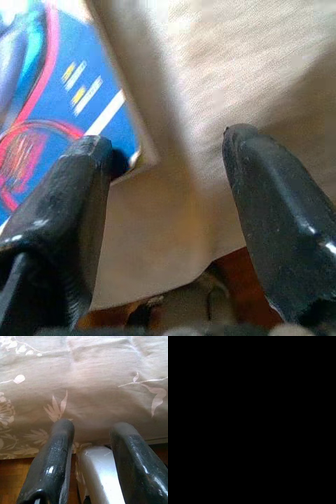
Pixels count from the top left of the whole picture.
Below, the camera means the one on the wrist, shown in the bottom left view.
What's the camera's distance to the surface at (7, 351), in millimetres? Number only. 289
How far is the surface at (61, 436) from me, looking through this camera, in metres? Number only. 0.072
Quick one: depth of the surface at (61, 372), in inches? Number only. 10.6
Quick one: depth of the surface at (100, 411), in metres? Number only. 0.265
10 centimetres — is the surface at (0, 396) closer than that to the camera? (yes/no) no
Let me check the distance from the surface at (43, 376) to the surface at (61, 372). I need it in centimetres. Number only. 3.3
